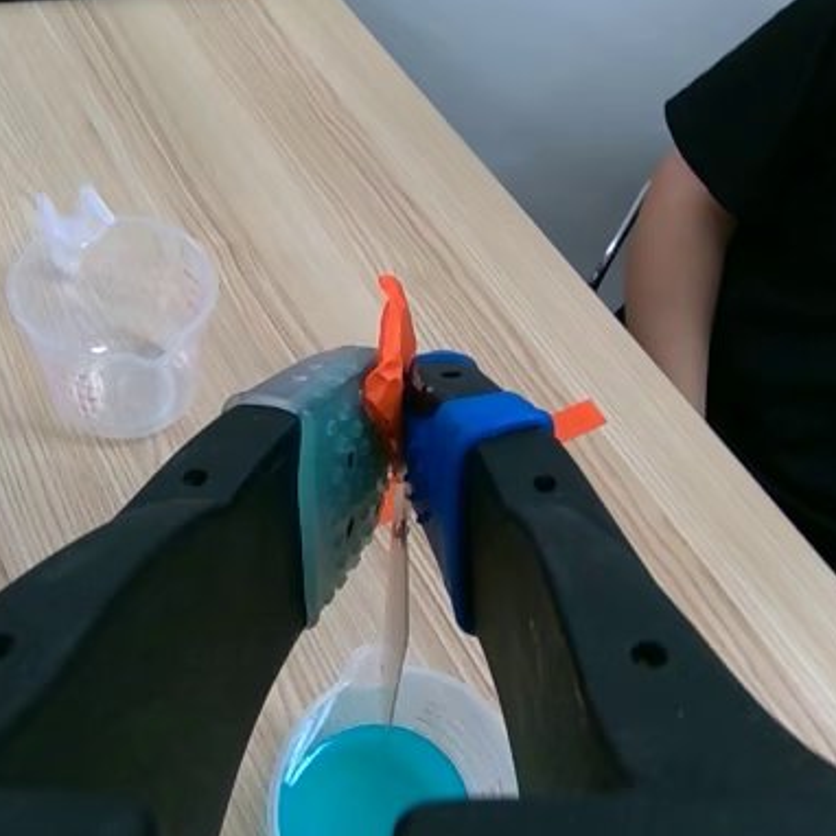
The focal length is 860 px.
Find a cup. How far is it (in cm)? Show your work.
Pixel: (110, 296)
Opposite edges: (66, 420), (146, 219)
Span in pixels = √((146 − 66)² + (420 − 219)²) = 216 px
Actual span ≈ 11.1 cm
Depth = focal length × actual span / span in pixels = 860 × 11.1 / 216 = 44.2 cm
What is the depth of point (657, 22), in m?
0.865
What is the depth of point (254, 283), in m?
0.540
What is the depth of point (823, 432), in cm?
66.7
